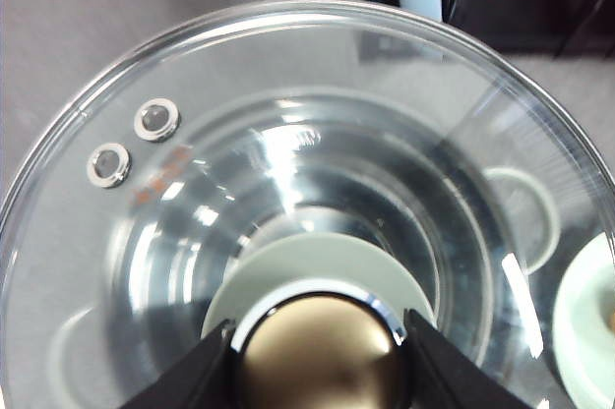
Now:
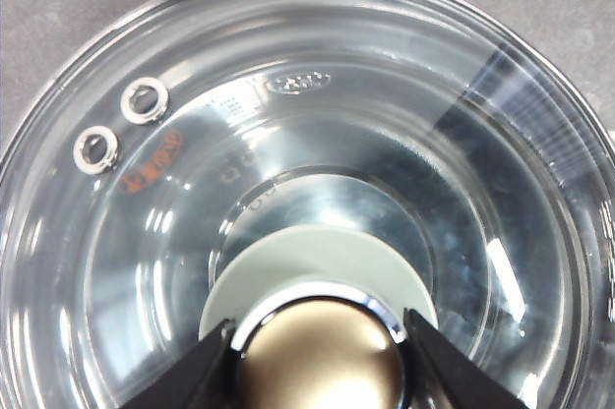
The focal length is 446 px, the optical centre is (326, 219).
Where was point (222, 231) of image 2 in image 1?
[240, 243]
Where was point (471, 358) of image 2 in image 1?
hidden
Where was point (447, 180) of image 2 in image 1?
[401, 206]
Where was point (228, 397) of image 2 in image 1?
on the gripper
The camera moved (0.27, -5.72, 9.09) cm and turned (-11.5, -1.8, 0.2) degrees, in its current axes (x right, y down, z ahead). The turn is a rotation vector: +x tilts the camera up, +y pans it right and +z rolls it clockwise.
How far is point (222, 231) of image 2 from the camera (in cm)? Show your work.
In image 1: (240, 243)
Lens distortion: small
With the camera's turn undone = (240, 243) rotated by (11.5, 1.8, -0.2) degrees = (254, 153)
Parallax in y = 153 − 231 = -78 px
Pixels from centre = 153 − 219 = -66 px
Depth = (focal length × move down − pixels from centre × move ahead) ÷ parallax = (446 × (-5.72) − (-66) × 9.09) ÷ (-78) = (-2551.12 − (-599.94)) ÷ (-78) = -1951.18 ÷ (-78) = 25.0 cm
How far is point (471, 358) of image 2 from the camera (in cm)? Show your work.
In image 1: hidden, so can't triangulate
Depth ≈ 23.6 cm
